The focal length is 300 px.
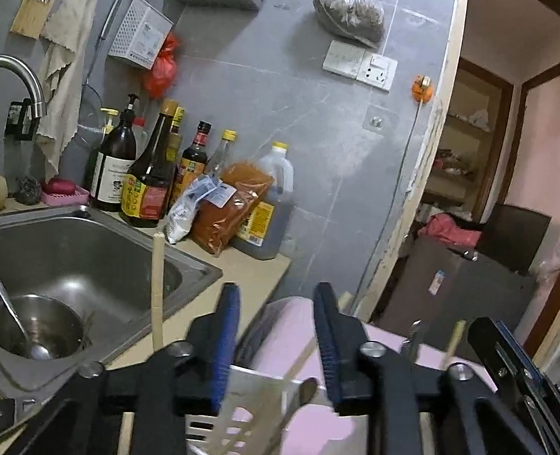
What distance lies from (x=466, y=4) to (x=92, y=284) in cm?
116.7

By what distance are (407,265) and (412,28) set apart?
117.6 cm

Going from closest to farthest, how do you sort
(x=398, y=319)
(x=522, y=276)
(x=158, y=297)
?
(x=158, y=297), (x=522, y=276), (x=398, y=319)

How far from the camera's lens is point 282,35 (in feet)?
2.15

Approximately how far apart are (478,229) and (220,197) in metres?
1.64

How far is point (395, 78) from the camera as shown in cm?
62.2

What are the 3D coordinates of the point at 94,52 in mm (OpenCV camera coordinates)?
(-409, -383, 490)

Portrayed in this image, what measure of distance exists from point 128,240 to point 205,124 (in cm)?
33.5

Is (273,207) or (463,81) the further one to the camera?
(463,81)

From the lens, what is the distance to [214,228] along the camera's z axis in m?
0.59

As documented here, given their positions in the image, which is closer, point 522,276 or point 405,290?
point 522,276

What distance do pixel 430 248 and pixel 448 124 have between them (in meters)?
1.05

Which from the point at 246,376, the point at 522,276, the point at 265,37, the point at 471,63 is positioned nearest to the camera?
the point at 246,376

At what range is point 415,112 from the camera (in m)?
0.63

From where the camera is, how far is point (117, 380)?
0.07m

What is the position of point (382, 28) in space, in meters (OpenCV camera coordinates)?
(0.243, -0.460, 0.562)

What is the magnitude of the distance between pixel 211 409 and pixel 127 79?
0.80 metres

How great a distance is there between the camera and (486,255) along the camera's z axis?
130.8 cm

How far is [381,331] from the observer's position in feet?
1.57

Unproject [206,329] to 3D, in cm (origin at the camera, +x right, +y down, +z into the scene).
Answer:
(-2.3, 3.3, 9.1)

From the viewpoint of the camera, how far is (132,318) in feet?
1.65

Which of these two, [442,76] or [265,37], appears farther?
[265,37]

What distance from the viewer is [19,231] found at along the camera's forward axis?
1.241 feet
